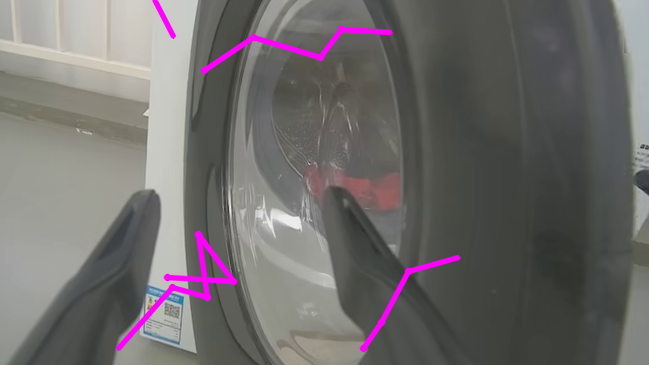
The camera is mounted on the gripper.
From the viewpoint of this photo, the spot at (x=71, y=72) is 1.4 m away.
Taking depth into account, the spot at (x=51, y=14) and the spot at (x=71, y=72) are 0.2 m apart.
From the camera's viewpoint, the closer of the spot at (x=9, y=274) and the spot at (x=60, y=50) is the spot at (x=9, y=274).
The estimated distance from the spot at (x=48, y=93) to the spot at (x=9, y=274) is 0.9 m.
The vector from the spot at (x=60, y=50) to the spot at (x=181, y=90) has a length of 1.1 m.
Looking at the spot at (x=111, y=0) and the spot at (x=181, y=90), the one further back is the spot at (x=111, y=0).
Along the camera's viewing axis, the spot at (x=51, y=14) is 1.2 m out.
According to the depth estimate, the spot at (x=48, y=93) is 1.3 m from the camera.
